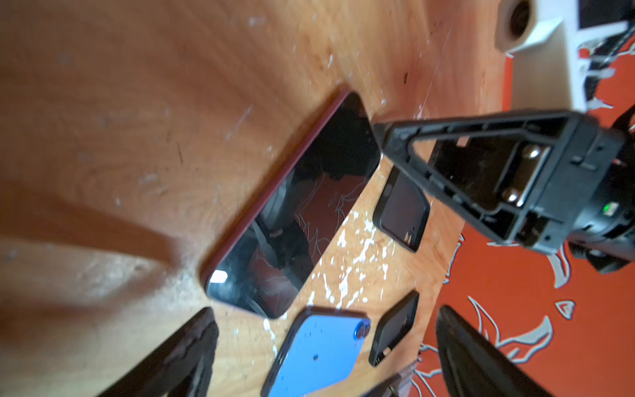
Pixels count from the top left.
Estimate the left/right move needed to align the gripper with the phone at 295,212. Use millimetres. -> Left by 16 mm.
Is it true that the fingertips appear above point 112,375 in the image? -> Yes.
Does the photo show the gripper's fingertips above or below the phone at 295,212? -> Below.
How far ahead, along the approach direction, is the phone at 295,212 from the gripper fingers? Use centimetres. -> 6.0 cm.
